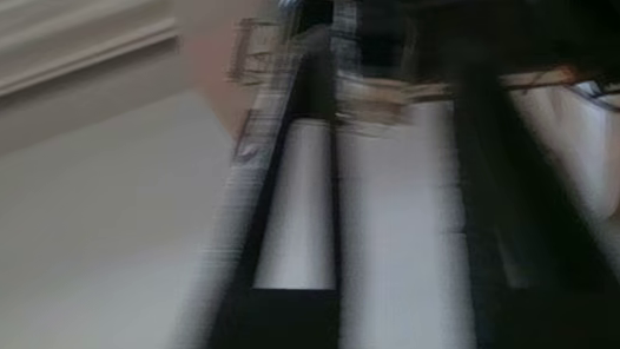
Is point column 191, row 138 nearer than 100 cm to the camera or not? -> no
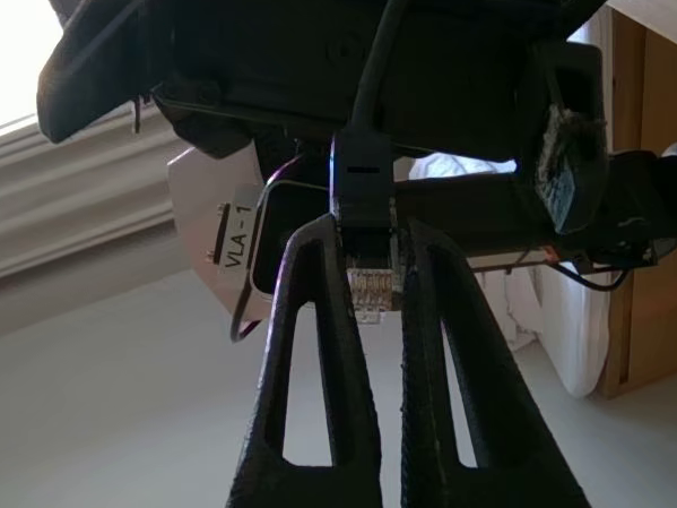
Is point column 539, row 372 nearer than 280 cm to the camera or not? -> yes
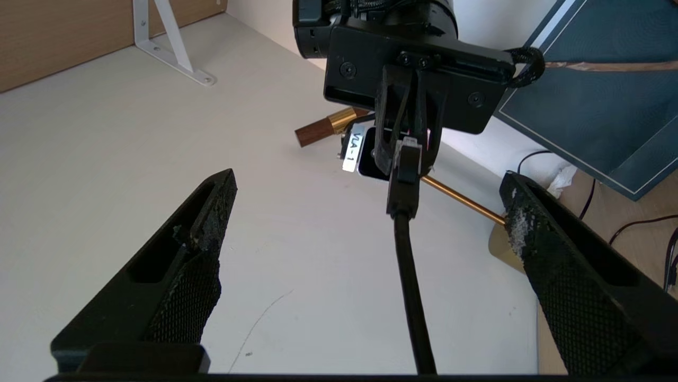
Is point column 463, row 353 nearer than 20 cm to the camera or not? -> no
